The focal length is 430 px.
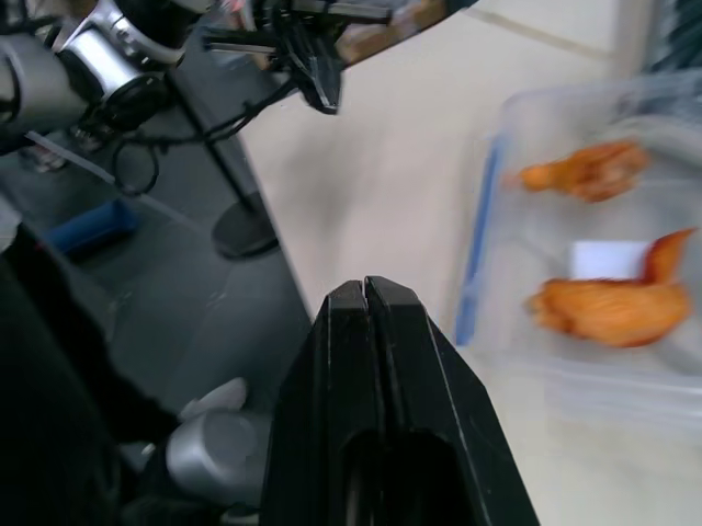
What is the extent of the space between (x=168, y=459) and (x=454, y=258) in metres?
0.320

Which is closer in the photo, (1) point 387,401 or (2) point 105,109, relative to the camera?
(1) point 387,401

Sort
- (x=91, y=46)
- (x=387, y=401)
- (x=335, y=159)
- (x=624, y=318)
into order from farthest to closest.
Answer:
(x=335, y=159), (x=91, y=46), (x=624, y=318), (x=387, y=401)

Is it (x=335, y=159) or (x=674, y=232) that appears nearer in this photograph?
(x=674, y=232)

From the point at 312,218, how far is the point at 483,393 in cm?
36.1

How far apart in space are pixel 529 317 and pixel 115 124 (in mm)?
340

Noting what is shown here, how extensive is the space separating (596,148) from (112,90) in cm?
34.8

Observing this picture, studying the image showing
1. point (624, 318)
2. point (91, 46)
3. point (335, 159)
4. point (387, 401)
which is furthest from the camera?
point (335, 159)

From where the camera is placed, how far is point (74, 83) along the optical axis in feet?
1.033

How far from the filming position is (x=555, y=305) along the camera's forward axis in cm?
23.7

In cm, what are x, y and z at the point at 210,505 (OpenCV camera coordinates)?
(-12.0, 21.7, 38.5)

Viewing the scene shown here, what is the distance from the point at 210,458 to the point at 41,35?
368 millimetres

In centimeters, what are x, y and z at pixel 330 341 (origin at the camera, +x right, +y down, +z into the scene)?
(-0.2, 1.2, 6.9)

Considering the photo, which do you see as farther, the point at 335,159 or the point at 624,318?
the point at 335,159

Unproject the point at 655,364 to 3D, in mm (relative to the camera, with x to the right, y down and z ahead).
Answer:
(163, 53, 225)

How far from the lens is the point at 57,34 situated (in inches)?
12.27

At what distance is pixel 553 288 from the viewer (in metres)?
0.242

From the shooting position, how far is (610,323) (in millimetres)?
218

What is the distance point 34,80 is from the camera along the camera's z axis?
29.2 centimetres

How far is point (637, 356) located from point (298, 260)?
259 millimetres

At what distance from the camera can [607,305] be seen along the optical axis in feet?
0.723

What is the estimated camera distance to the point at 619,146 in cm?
27.4

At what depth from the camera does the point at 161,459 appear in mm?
407
